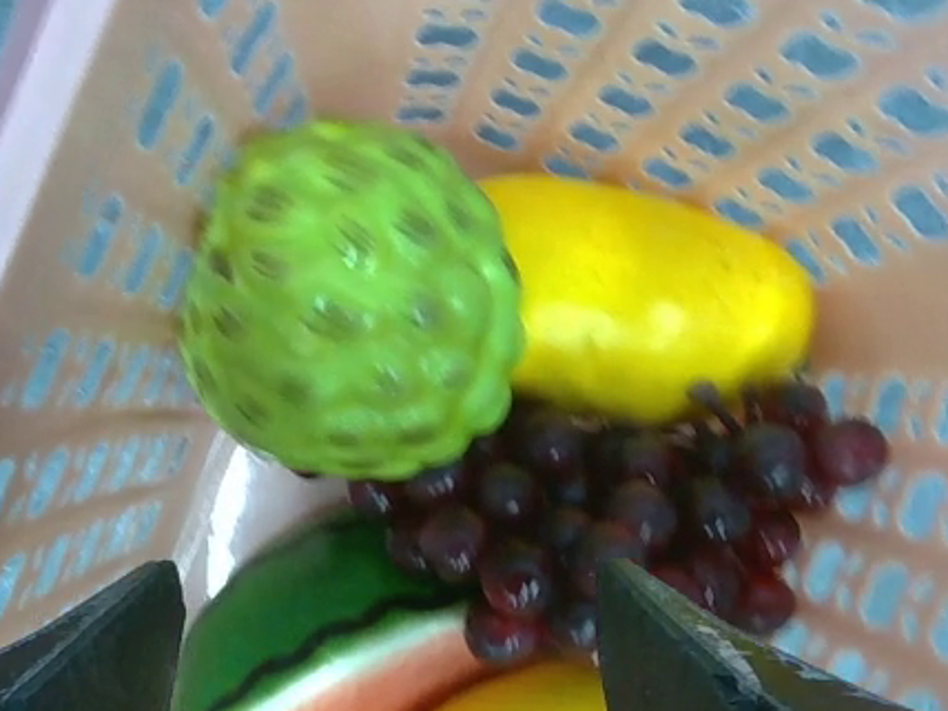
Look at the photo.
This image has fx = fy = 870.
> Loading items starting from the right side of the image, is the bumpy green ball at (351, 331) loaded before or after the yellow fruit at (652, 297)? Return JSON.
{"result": "after"}
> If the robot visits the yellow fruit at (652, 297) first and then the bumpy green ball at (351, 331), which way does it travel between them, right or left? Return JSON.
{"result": "left"}
